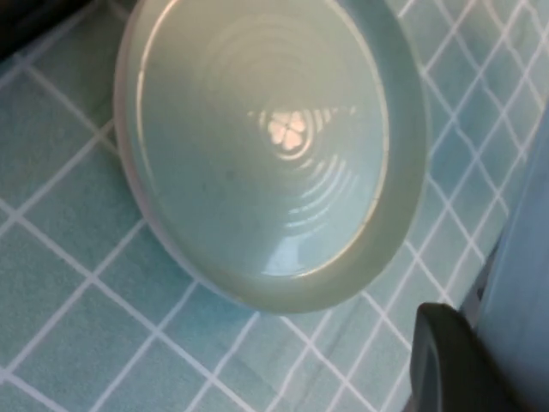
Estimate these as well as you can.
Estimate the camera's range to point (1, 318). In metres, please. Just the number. 0.224
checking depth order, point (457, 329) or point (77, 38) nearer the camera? point (457, 329)
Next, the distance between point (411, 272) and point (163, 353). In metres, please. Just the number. 0.206
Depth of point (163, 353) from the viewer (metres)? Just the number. 0.271
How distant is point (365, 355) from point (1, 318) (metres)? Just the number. 0.237
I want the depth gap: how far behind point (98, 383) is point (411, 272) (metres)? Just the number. 0.145
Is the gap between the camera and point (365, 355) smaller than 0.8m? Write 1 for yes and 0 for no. 1
